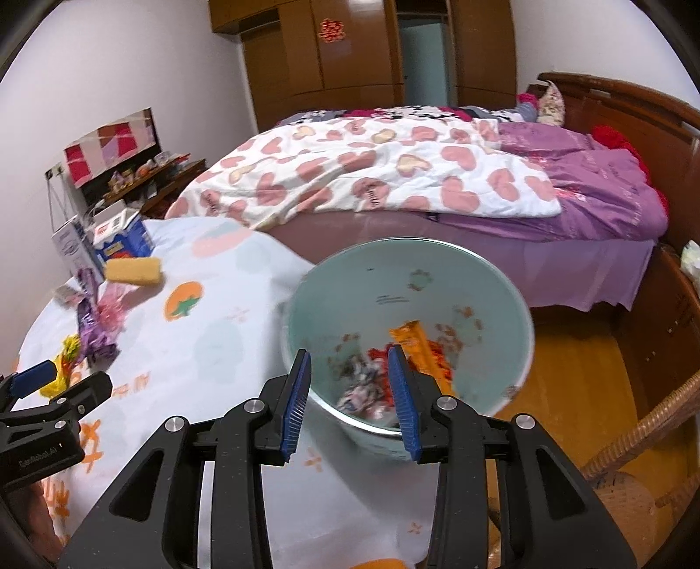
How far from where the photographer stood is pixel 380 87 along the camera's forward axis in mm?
2443

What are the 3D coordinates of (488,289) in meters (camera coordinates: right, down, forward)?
(0.151, 0.002, 0.258)

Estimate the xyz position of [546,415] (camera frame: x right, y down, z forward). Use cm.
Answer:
(64.1, 41.2, 61.6)

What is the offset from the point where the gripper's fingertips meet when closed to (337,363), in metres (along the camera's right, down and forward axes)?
(-0.012, 0.067, 0.226)

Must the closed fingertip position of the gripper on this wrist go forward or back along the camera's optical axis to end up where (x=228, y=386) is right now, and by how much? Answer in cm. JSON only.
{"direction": "forward", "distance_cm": 4.2}

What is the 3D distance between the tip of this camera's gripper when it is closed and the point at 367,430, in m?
0.060

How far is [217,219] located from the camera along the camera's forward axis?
1.251ft

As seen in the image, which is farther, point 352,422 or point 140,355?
point 140,355

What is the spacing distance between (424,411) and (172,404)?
0.185m

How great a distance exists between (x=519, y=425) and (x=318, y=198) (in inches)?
29.30

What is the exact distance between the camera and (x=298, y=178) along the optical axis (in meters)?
0.758

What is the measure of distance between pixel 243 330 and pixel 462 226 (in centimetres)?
62.6

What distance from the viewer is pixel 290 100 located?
10.099 ft

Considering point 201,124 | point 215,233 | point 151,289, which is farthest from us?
point 201,124

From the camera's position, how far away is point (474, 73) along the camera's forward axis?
205.4 cm

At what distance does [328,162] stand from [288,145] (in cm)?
39.9

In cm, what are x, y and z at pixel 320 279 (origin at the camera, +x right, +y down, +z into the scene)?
(-2.8, -0.8, 28.4)

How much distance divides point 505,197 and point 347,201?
1.436ft

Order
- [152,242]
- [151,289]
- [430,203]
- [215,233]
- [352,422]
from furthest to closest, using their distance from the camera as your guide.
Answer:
[430,203]
[152,242]
[215,233]
[151,289]
[352,422]

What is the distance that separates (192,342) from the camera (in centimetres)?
20.5

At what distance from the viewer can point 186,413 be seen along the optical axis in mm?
154

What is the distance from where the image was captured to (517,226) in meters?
0.613

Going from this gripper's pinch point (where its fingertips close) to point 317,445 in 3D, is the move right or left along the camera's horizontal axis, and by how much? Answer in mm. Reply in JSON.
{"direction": "left", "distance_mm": 23}

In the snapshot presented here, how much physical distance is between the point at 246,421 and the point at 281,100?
13.748 feet

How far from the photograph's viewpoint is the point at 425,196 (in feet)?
2.195

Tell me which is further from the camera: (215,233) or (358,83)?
(358,83)

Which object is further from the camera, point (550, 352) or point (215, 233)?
point (550, 352)
